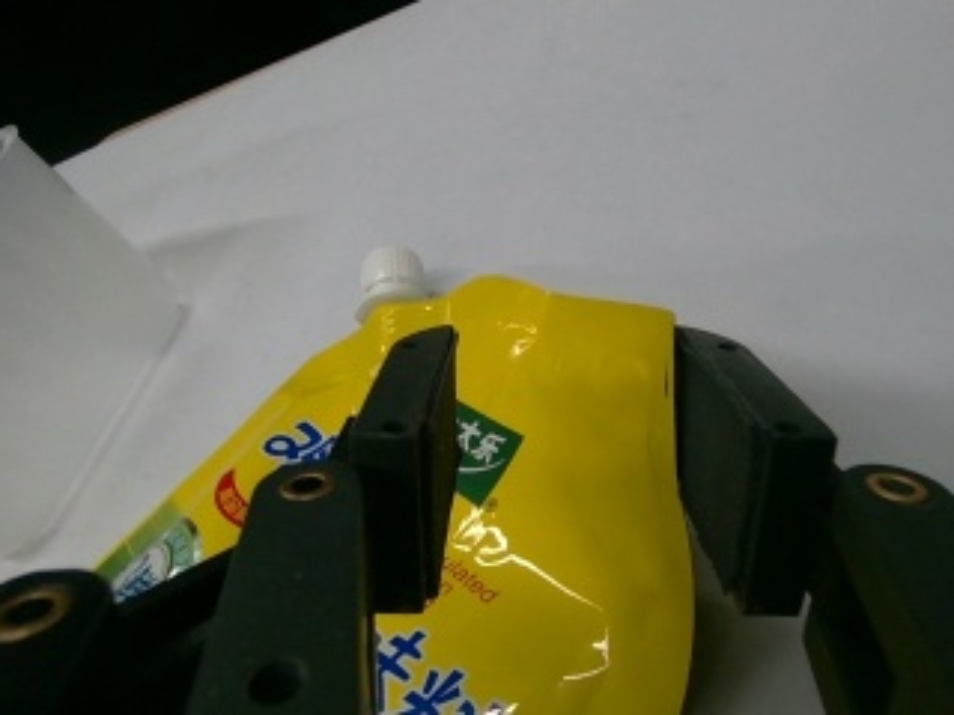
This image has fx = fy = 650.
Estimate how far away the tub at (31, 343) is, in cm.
23.6
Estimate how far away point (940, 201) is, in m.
0.145
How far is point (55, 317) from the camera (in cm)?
23.8
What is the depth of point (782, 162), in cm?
17.4
